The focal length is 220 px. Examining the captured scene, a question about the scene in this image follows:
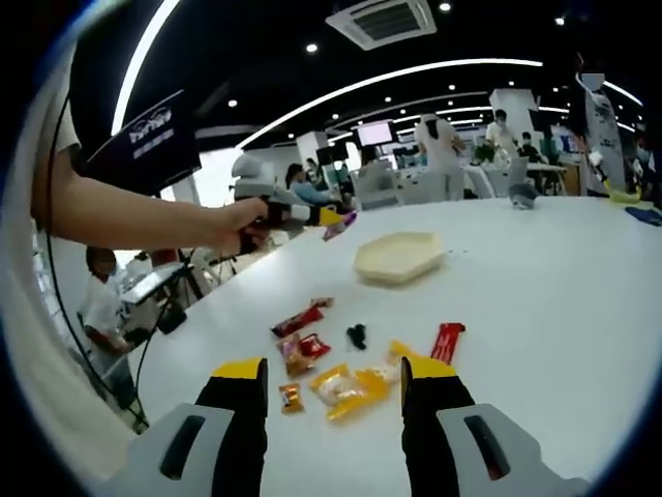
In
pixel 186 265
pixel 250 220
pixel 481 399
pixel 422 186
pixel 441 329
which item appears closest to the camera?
pixel 481 399

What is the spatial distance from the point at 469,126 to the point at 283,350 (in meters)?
6.983

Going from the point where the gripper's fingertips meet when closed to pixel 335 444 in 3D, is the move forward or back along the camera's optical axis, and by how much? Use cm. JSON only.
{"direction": "forward", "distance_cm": 2.6}

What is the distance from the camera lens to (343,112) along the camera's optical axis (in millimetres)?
4796

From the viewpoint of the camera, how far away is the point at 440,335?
0.237 metres

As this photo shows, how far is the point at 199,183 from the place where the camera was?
3.985m

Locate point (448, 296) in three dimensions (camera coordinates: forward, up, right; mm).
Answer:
(319, -65, 185)

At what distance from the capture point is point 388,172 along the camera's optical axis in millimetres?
2159

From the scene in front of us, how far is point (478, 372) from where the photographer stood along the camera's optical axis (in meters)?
0.177

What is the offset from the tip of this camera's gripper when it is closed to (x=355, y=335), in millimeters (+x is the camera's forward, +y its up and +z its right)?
(166, -56, 18)

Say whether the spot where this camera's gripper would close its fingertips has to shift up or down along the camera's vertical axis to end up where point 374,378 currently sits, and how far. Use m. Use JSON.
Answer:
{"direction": "down", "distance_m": 0.074}

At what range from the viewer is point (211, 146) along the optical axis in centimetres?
411.3

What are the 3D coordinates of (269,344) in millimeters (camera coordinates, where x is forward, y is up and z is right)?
(334, -146, -109)

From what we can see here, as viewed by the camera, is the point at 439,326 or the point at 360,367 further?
the point at 439,326

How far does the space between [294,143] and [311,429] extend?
6.576 meters

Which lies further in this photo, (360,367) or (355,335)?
(355,335)

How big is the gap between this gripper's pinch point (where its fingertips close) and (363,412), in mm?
121

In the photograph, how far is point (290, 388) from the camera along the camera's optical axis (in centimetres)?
22.7

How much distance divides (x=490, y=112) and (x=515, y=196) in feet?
20.545

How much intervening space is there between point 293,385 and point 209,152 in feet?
18.067

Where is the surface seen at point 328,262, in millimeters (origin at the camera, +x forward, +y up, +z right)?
(604, -16, -17)

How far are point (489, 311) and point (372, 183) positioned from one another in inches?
84.69

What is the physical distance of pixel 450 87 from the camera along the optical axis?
10.990 feet

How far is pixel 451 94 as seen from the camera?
3755 mm

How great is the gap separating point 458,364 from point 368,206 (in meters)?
2.200

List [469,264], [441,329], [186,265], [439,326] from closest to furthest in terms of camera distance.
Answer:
1. [441,329]
2. [439,326]
3. [469,264]
4. [186,265]

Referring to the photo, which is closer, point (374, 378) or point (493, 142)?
point (374, 378)
